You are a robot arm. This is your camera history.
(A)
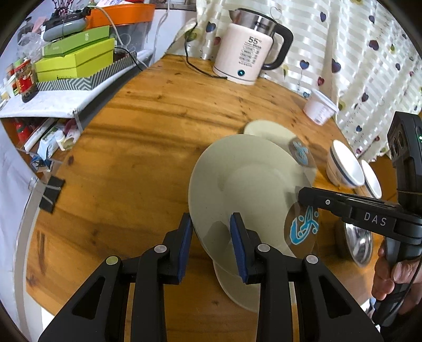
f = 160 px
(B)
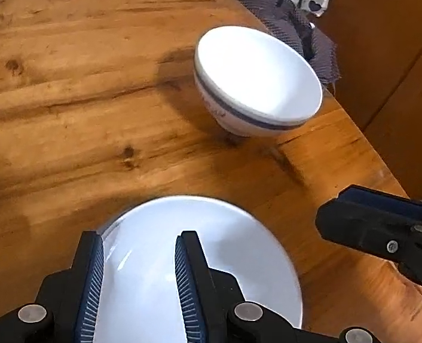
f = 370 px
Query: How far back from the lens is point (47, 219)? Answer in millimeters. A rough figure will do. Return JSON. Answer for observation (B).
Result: {"estimate_mm": 222}
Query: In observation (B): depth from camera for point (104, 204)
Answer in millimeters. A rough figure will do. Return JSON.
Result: {"estimate_mm": 244}
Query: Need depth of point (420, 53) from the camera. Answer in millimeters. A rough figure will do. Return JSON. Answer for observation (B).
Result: {"estimate_mm": 830}
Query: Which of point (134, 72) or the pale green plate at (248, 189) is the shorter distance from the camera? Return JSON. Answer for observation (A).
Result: {"estimate": "pale green plate at (248, 189)"}
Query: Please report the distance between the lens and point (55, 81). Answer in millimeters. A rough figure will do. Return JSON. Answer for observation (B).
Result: {"estimate_mm": 291}
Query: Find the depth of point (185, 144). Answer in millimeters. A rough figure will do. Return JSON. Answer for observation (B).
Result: {"estimate_mm": 297}
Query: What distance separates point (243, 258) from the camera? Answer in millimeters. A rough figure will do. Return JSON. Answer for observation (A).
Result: {"estimate_mm": 73}
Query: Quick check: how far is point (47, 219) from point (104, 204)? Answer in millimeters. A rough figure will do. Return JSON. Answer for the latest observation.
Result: {"estimate_mm": 41}
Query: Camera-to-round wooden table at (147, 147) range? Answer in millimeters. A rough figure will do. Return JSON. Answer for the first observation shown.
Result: {"estimate_mm": 211}
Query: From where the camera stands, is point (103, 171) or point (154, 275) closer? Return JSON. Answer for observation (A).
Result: {"estimate": "point (154, 275)"}
